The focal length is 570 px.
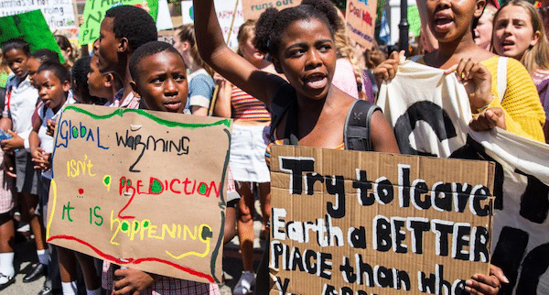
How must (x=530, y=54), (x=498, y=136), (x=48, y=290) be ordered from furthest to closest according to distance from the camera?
(x=48, y=290) → (x=530, y=54) → (x=498, y=136)

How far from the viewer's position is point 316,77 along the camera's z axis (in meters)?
2.14

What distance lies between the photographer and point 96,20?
4938 mm

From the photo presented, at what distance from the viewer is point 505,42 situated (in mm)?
3211

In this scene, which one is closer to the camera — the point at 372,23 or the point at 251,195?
the point at 251,195

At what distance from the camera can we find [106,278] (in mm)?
2541

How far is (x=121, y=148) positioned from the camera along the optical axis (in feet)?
7.36

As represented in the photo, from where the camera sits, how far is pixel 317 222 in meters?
1.95

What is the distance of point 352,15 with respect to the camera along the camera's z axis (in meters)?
5.79

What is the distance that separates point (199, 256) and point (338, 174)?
0.60m

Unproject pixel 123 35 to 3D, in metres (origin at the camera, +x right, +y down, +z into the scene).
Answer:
(-0.84, -0.62, 3.14)

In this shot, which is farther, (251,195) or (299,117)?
(251,195)

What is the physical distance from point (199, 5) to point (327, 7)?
2.98 feet

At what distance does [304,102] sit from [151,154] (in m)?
0.63

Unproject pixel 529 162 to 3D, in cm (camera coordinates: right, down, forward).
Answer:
(90, 5, 201)

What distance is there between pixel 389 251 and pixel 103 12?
3.85 metres

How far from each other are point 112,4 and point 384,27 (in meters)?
6.30

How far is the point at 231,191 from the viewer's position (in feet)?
7.50

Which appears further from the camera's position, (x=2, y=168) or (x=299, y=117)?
(x=2, y=168)

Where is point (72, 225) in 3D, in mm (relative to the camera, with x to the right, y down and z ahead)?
(-841, 326, 2361)

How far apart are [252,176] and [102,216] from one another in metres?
2.42

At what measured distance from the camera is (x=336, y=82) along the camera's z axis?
3.68 m

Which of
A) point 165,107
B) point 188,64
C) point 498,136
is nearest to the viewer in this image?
point 498,136
